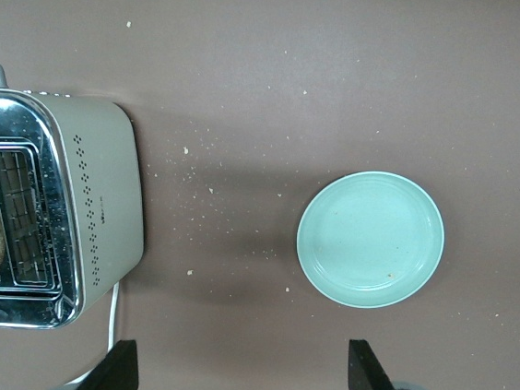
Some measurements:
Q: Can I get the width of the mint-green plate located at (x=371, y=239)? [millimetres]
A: 201 millimetres
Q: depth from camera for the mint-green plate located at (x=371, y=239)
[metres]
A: 0.507 metres
